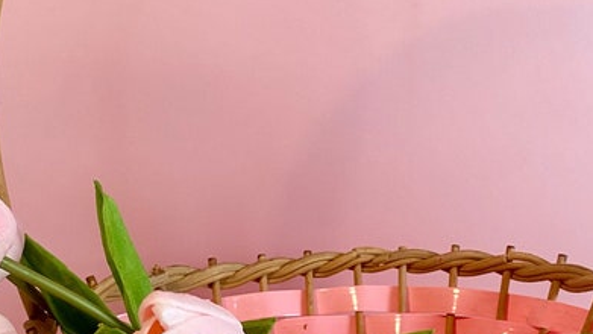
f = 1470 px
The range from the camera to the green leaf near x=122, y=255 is 0.536m.
